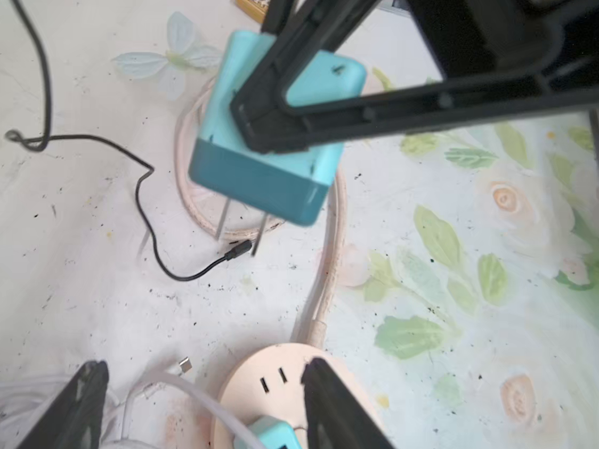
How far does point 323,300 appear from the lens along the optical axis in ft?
0.95

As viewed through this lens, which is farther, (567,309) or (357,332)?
(567,309)

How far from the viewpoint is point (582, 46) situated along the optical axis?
0.252 ft

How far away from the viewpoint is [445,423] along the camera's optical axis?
0.946 ft

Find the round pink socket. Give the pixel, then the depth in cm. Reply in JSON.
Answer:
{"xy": [255, 368], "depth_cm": 23.5}

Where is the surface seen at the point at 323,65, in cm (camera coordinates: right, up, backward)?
(0.6, 3.9, -9.6)

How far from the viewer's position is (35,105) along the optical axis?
28.0 cm

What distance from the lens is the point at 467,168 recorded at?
14.88 inches

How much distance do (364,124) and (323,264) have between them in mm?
220

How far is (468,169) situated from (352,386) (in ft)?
0.72

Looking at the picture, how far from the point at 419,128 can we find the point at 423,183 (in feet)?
0.93

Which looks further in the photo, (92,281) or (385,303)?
(385,303)

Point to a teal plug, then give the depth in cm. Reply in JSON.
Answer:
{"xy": [259, 179], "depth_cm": 10.2}

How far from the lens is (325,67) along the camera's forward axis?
96 millimetres

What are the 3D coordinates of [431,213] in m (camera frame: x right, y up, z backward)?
(0.107, 0.012, -0.350)

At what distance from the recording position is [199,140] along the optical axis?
0.10 meters

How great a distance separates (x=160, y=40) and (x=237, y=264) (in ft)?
0.79

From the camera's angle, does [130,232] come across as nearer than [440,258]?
Yes

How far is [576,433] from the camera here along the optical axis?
312 millimetres
